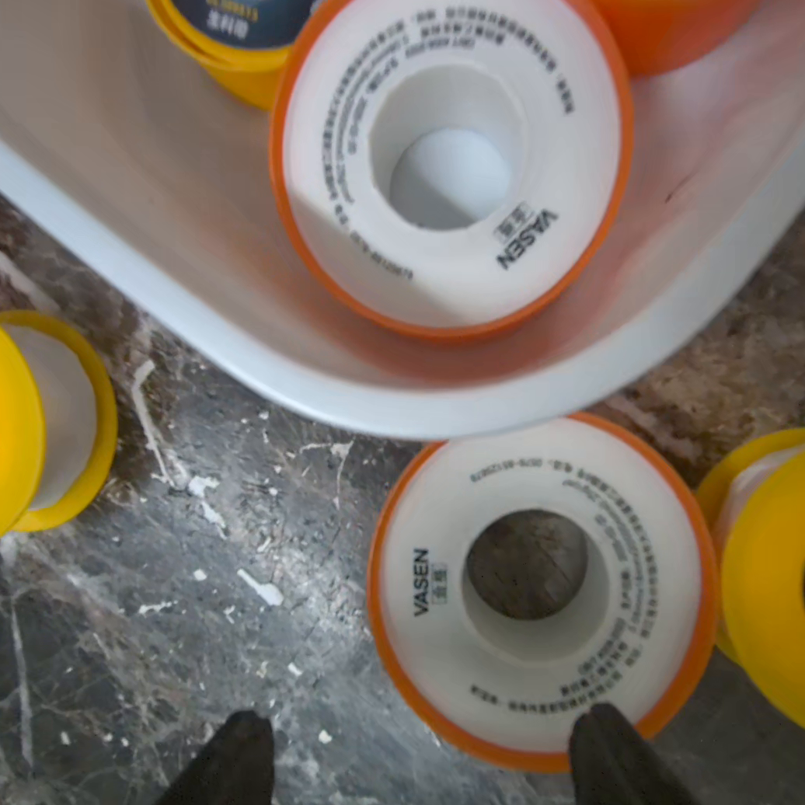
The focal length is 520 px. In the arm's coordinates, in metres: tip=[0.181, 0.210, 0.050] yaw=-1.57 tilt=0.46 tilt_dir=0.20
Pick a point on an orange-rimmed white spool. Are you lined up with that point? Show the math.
Orange-rimmed white spool: pixel (499, 681)
Spot straight below the gripper: (433, 683)
Error right in the picture: about 0.014 m
Error up in the picture: about 0.001 m
Picture right, in the arm's axes = (cos(yaw), sin(yaw)) = (cos(-1.57), sin(-1.57)) = (0.001, -1.000)
Picture up, in the arm's axes = (-sin(yaw), cos(yaw)) = (1.000, 0.001)
Move = error right * picture right + error up * picture up = 0.014 * (0.001, -1.000) + 0.001 * (1.000, 0.001) = (0.001, -0.014) m
New position = tip + move = (0.181, 0.210) + (0.001, -0.014) = (0.182, 0.196) m
Distance to move = sqrt(0.001^2 + (-0.014)^2) = 0.014 m
Lined up (within 0.02 m)? 0.014 < 0.02, so yes
